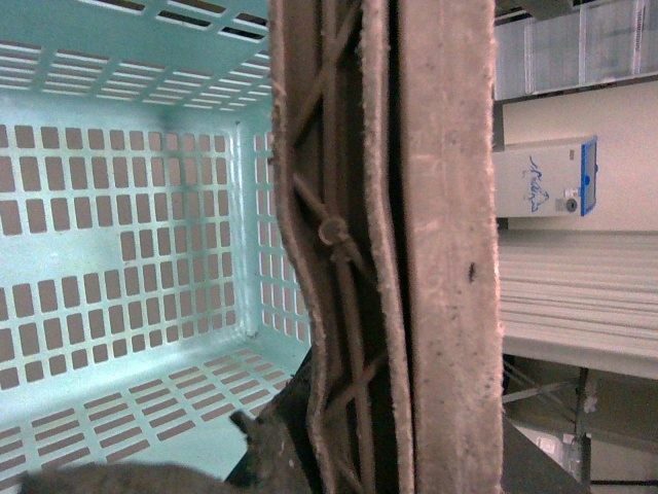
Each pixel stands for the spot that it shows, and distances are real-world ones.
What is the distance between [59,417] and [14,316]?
0.075m

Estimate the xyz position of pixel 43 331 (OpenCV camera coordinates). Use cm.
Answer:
(-19.7, 5.4, 28.0)

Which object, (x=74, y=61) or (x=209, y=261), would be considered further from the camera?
(x=209, y=261)

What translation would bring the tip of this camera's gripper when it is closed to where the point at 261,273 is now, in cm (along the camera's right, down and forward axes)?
(-6.8, -0.4, 25.7)

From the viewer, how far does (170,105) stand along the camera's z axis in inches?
11.90

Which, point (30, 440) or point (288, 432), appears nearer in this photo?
point (288, 432)

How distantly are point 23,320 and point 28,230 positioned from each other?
61 mm

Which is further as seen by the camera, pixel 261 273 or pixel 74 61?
pixel 261 273

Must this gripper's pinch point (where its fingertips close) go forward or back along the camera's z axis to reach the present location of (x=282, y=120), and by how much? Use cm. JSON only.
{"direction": "back", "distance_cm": 2.3}

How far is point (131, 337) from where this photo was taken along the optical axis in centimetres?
31.8

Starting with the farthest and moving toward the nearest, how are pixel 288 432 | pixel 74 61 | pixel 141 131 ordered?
1. pixel 141 131
2. pixel 74 61
3. pixel 288 432

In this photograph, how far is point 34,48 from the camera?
199mm

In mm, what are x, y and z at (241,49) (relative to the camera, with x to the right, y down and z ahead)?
(-48, -111, 224)

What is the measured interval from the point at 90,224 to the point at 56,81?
0.312 ft

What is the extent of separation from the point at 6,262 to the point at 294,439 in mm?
278

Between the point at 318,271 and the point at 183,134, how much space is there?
27.6cm

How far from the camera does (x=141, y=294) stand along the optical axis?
31.7 centimetres

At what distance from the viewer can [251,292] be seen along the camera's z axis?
0.369 meters

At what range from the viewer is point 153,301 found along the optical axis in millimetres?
323

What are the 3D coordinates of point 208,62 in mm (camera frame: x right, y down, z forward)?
(-69, -109, 234)

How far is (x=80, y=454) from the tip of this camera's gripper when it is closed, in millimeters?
242

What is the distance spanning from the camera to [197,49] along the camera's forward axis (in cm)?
21.9

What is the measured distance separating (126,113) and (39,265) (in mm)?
119

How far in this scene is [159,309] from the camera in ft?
1.075

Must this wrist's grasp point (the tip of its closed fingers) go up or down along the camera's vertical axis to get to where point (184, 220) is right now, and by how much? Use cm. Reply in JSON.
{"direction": "up", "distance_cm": 4.7}

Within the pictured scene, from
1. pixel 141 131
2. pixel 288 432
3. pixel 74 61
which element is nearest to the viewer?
pixel 288 432

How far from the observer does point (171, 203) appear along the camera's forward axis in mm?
320
